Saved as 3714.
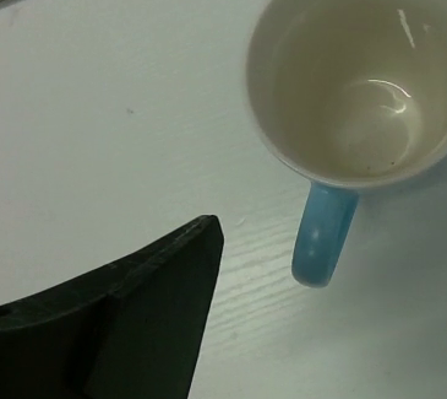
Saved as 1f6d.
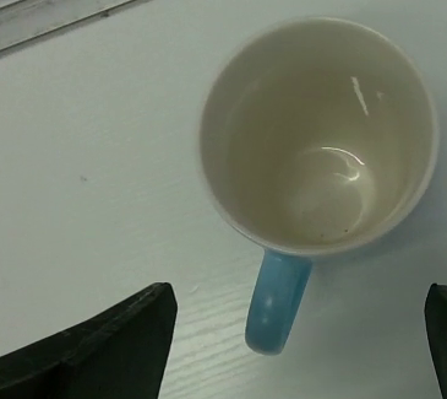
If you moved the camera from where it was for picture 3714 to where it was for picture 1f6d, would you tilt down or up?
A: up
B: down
A

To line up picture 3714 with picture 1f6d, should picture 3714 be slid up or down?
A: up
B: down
B

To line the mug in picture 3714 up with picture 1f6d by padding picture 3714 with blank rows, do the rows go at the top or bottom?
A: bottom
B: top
B

